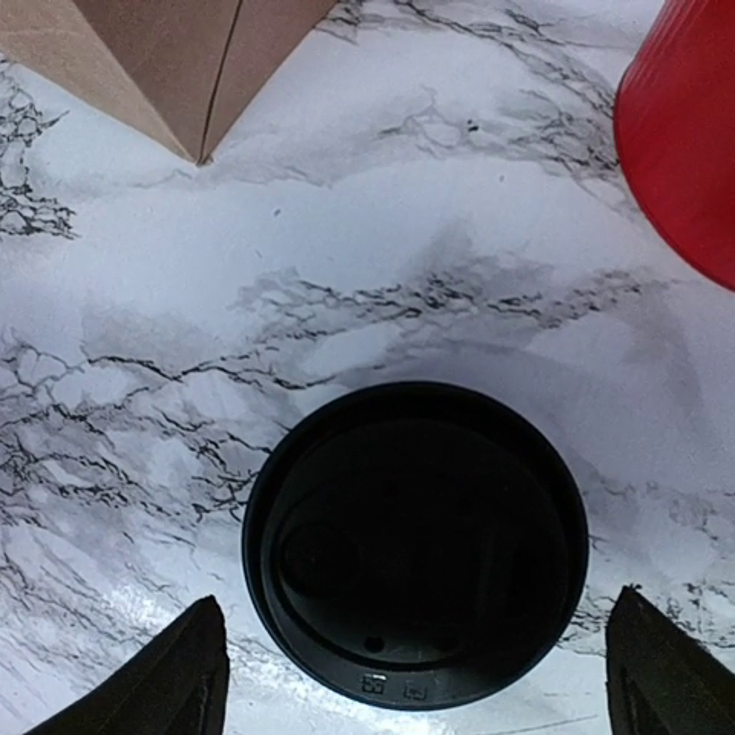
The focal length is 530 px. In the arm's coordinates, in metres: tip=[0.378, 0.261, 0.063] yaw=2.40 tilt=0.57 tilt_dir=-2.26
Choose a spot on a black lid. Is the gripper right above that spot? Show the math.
Black lid: at (415, 527)
Spot straight below the gripper: (418, 600)
Error right in the picture ~ -0.001 m
Error up in the picture ~ 0.017 m
Picture right, in the arm's axes = (cos(yaw), sin(yaw)) = (cos(2.40), sin(2.40)) = (-0.737, 0.675)
Picture up, in the arm's axes = (-sin(yaw), cos(yaw)) = (-0.675, -0.737)
Move = error right * picture right + error up * picture up = -0.001 * (-0.737, 0.675) + 0.017 * (-0.675, -0.737) = (-0.011, -0.013) m
Target = tip + move = (0.378, 0.261) + (-0.011, -0.013) = (0.367, 0.248) m
Distance to move = sqrt((-0.011)**2 + (-0.013)**2) = 0.017 m
Lined up (within 0.02 m)? 0.017 < 0.02, so yes
